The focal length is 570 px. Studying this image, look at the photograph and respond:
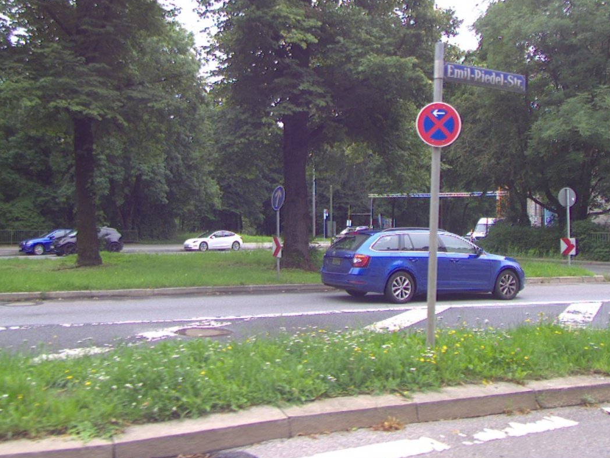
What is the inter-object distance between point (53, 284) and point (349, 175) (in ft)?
214

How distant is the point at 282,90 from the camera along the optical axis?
14.7 metres

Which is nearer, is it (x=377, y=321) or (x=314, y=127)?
(x=377, y=321)

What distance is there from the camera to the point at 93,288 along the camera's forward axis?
11.9 metres

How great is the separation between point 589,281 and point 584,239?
11.7 metres

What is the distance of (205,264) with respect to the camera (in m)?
17.3

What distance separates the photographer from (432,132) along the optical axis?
564 cm

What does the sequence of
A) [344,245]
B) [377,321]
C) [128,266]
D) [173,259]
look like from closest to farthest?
[377,321]
[344,245]
[128,266]
[173,259]

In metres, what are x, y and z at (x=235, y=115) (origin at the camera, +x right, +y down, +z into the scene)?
(-2.03, -3.15, 16.48)

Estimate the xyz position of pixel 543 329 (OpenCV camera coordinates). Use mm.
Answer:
(2528, 1033, 6556)

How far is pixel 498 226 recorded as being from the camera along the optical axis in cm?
3244

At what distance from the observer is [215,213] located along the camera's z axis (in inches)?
2966

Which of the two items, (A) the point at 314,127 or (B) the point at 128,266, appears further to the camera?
(A) the point at 314,127

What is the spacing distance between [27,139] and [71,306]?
1387 inches

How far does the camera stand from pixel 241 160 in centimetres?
1687

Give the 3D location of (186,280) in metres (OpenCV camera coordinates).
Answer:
(-2.77, 1.15, 13.15)

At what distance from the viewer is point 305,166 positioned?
22.6 m

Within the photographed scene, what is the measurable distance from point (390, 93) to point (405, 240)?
6.46 m

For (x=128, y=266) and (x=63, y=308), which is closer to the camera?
(x=63, y=308)

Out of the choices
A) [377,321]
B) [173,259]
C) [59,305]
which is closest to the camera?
[377,321]

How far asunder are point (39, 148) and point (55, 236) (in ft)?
51.2

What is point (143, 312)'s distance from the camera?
359 inches

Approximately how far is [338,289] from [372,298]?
1467mm
